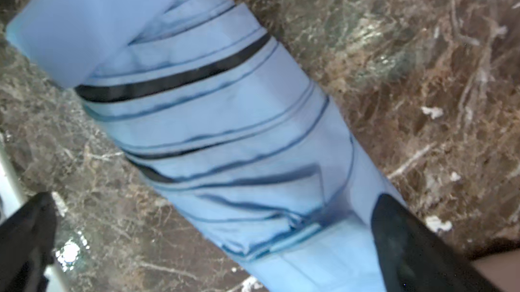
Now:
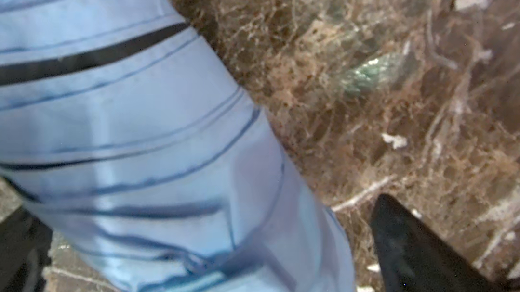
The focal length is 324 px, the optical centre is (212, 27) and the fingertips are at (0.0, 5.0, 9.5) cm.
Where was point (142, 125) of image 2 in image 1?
[254, 113]
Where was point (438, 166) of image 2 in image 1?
[471, 130]
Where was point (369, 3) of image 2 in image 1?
[404, 0]
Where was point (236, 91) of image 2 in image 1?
[310, 81]
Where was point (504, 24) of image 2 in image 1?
[514, 4]
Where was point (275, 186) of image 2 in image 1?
[350, 153]
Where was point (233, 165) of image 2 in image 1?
[320, 138]
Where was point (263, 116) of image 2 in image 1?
[332, 99]
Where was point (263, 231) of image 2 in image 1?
[346, 188]
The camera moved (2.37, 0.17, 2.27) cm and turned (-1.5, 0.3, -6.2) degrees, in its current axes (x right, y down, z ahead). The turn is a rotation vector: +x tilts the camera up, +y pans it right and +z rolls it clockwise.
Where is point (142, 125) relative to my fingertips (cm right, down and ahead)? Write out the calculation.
Same point in image 1: (254, 113)
Lens distortion: small
Corrected for the turn = (254, 113) rotated by (1.5, -0.3, 6.2) degrees = (243, 108)
Parallax in x = 243 − 142 = 101 px
Pixels from centre = 243 − 212 = 31 px
Depth = (focal length × move right − pixels from centre × move ahead) ÷ parallax = (324 × 2.37 − 31 × 2.27) ÷ 101 = (767.88 − 70.37) ÷ 101 = 697.51 ÷ 101 = 6.9 cm
Right of the camera = (x − centre x) × depth ÷ focal length = (142 − 212) × 6.9 ÷ 324 = -1.5 cm
Down from the camera = (y − centre y) × depth ÷ focal length = (125 − 27) × 6.9 ÷ 324 = 2.1 cm
From the fingertips = (right, down, depth) − fingertips = (-1.5, 2.1, 6.9) − (0.0, 5.0, 9.5) = (-1.5, -2.9, -2.6) cm
Between the fingers? no
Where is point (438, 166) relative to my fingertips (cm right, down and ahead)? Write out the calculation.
Same point in image 1: (471, 130)
Lens distortion: small, but non-square pixels can throw off triangulation
Depth by eye ≈ 12.5 cm
Right of the camera ≈ 8.8 cm
Down from the camera ≈ 5.1 cm
From the fingertips = (right, down, depth) − fingertips = (8.8, 5.1, 12.5) − (0.0, 5.0, 9.5) = (8.8, 0.1, 3.0) cm
Between the fingers? no
